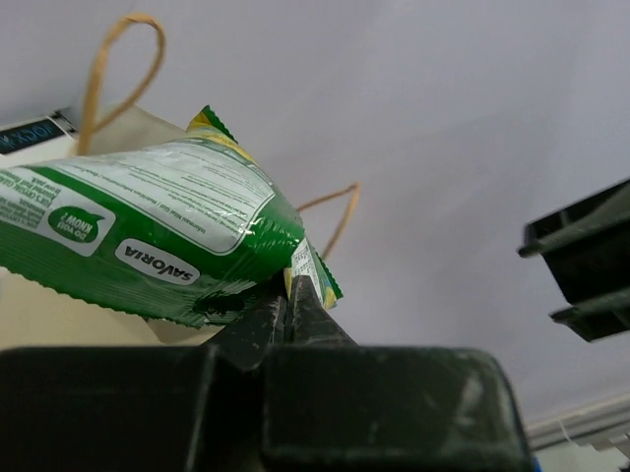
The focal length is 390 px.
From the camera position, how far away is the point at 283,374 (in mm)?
34

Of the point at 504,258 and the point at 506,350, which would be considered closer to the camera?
the point at 504,258

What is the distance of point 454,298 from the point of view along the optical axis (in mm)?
671

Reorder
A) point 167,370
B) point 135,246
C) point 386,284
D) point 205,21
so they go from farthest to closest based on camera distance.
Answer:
1. point 386,284
2. point 205,21
3. point 135,246
4. point 167,370

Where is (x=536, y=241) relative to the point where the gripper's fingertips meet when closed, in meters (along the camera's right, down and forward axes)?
(0.133, -0.016, 0.064)

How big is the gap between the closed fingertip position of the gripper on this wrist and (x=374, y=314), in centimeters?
59.6

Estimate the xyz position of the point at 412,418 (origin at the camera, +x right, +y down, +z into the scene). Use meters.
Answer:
(0.008, 0.014, 0.031)

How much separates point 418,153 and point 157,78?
0.40 meters

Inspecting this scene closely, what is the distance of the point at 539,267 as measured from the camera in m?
0.61

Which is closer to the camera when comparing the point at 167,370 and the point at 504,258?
the point at 167,370

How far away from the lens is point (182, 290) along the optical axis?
11.6 cm

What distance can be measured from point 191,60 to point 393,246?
41.8cm

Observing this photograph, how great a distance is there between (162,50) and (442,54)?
0.38 m

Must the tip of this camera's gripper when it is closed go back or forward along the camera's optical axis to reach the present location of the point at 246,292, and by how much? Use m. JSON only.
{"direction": "back", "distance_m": 0.024}

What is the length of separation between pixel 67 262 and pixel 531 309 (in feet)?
2.33

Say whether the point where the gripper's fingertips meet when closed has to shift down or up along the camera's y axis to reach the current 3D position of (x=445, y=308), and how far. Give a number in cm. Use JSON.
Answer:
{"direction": "down", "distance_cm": 10.6}

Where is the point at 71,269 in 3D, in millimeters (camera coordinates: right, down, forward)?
(-66, 8, 108)

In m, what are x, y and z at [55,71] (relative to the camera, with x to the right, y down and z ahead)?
(-0.339, -0.226, 0.513)

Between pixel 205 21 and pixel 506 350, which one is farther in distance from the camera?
pixel 506 350

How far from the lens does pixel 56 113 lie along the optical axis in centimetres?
59.6

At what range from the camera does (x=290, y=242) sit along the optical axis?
0.426 ft

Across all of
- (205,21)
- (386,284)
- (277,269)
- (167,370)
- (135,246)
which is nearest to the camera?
(167,370)

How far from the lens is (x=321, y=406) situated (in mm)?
31

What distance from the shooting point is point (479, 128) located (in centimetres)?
51.8

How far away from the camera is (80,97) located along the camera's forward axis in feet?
2.02

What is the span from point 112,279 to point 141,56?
1.828 ft
